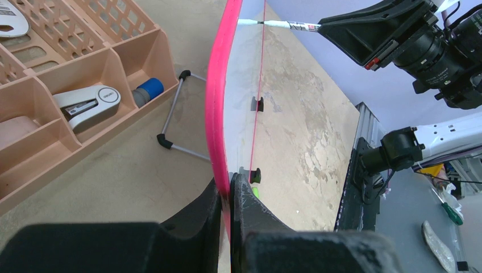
**Could the gripper sweep through the whole right half of the photo and hit the stapler?**
No.

**To drag the stapler away from the centre of the photo, which way should it be pulled, right or left?**
Left.

